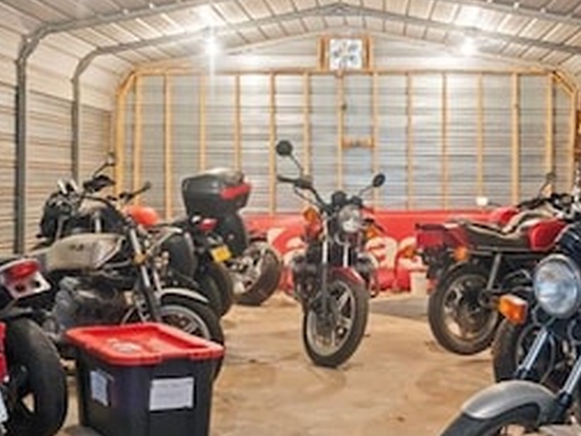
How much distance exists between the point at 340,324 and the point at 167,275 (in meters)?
1.24

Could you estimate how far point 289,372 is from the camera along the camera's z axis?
5.46 m

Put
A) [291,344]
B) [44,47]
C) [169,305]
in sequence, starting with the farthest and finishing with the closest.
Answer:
[44,47], [291,344], [169,305]

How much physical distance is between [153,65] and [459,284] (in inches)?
227

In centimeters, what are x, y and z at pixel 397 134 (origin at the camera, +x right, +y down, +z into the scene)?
(132, -103, 1005)

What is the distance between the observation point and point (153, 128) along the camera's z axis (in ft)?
34.0

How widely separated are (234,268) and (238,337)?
132cm

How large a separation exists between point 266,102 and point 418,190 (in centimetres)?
215

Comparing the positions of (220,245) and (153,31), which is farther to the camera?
(153,31)

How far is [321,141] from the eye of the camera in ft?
33.2

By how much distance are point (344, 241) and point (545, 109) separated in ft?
16.8

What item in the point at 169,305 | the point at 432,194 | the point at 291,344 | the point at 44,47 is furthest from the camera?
the point at 432,194

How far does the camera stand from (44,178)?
27.2 feet

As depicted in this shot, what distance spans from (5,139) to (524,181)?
5.94 metres

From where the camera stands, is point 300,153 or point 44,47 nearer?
point 44,47

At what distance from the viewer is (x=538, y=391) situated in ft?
8.34

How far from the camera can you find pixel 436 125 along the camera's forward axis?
10.0m

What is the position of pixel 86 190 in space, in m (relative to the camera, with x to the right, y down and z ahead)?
(-1.44, -0.21, 6.00)

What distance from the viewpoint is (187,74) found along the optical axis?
1024 centimetres

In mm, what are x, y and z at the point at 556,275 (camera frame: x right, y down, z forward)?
(862, 184, 2635)

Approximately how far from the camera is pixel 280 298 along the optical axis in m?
8.78

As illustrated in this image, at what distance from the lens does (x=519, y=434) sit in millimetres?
2423

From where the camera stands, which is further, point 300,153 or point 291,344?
point 300,153
